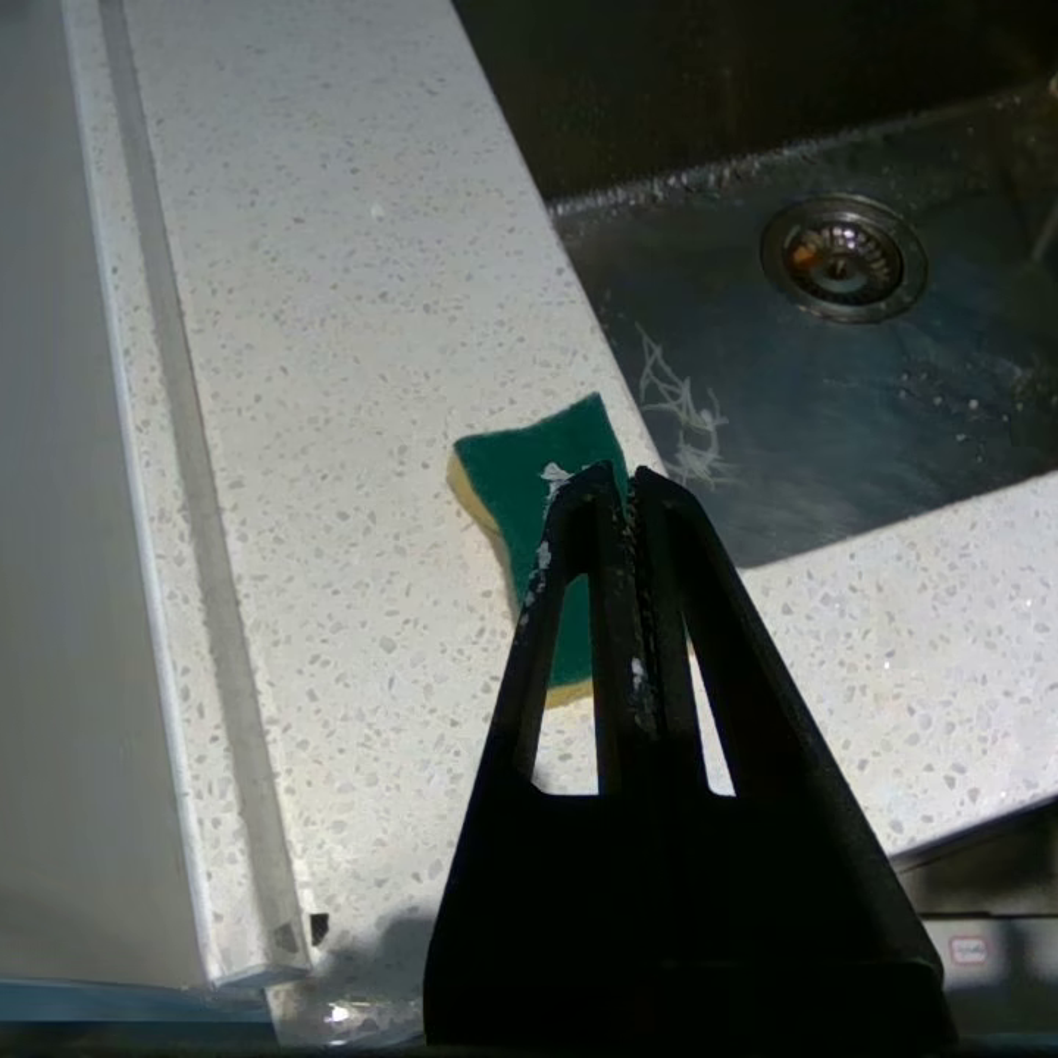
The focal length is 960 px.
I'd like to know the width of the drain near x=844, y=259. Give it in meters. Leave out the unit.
0.111
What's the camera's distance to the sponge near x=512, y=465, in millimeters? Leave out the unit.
310
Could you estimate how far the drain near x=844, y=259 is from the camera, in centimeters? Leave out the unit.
65.5
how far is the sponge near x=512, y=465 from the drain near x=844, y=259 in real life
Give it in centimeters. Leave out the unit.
44.0
